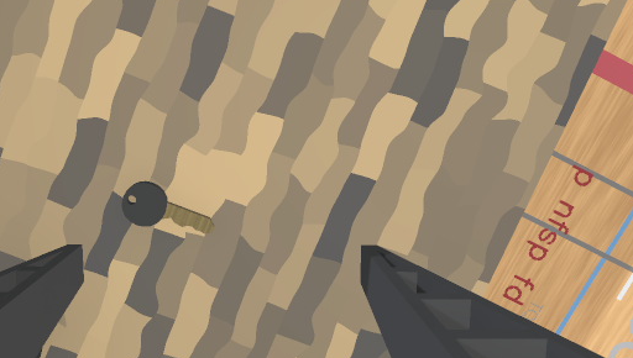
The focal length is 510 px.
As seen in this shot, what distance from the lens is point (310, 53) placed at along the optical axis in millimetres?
210

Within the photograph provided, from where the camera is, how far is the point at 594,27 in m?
0.224

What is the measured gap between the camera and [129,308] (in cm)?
22.3

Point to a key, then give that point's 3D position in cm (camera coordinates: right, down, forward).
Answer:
(160, 209), at (-6.7, 1.3, 21.1)

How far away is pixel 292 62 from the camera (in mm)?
209

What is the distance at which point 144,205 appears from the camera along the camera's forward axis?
210 millimetres

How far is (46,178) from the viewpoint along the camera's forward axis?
20.5 centimetres

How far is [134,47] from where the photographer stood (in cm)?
19.9

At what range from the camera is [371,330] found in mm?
241
